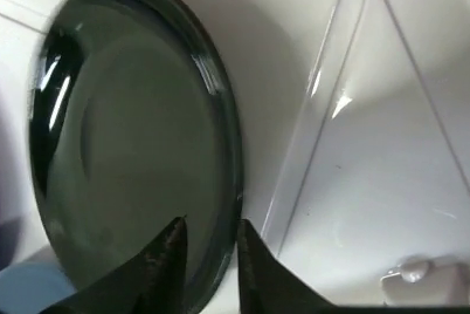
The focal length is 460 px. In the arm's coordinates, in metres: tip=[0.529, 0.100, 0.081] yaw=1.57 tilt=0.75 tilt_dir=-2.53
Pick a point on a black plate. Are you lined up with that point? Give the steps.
Black plate: pixel (137, 143)
Spot straight below the gripper: (277, 183)
Offset right in the picture: about -0.064 m
Offset up in the picture: about 0.014 m
Picture right, in the arm's axes = (cos(yaw), sin(yaw)) = (cos(1.57), sin(1.57)) = (0.001, 1.000)
Picture up, in the arm's axes = (-sin(yaw), cos(yaw)) = (-1.000, 0.001)
Move = offset right * picture right + offset up * picture up = -0.064 * (0.001, 1.000) + 0.014 * (-1.000, 0.001) = (-0.014, -0.064) m
Target = tip + move = (0.529, 0.100) + (-0.014, -0.064) = (0.515, 0.036) m
Length of the move = sqrt((-0.014)^2 + (-0.064)^2) = 0.066 m
Lined up (within 0.02 m)? 0.066 >= 0.02, so no
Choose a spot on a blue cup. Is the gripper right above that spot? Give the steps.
Blue cup: pixel (27, 287)
Spot straight below the gripper: (277, 183)
Offset right in the picture: about -0.129 m
Offset up in the picture: about -0.069 m
Picture right, in the arm's axes = (cos(yaw), sin(yaw)) = (cos(1.57), sin(1.57)) = (0.001, 1.000)
Picture up, in the arm's axes = (-sin(yaw), cos(yaw)) = (-1.000, 0.001)
Move = offset right * picture right + offset up * picture up = -0.129 * (0.001, 1.000) + (-0.069) * (-1.000, 0.001) = (0.069, -0.129) m
Target = tip + move = (0.529, 0.100) + (0.069, -0.129) = (0.598, -0.029) m
Length of the move = sqrt(0.069^2 + (-0.129)^2) = 0.146 m
Lined up (within 0.02 m)? 0.146 >= 0.02, so no
